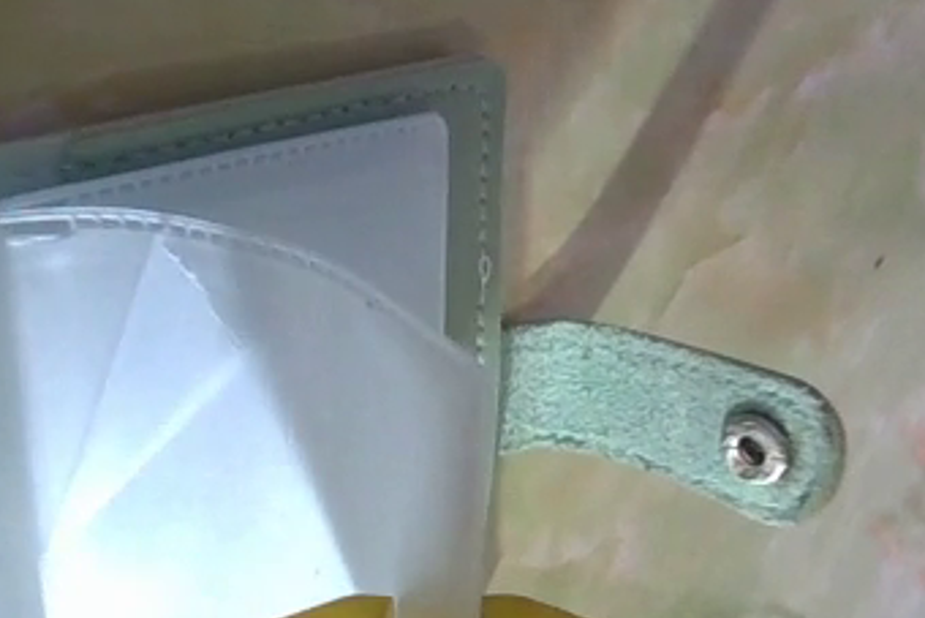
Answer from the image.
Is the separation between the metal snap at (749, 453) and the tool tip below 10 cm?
Yes
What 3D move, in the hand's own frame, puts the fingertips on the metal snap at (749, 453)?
Right by 4.4 cm / down by 2.6 cm / forward by 4.8 cm
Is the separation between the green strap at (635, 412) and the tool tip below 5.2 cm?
No
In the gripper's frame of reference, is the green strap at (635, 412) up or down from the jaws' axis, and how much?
Down by 2.5 cm
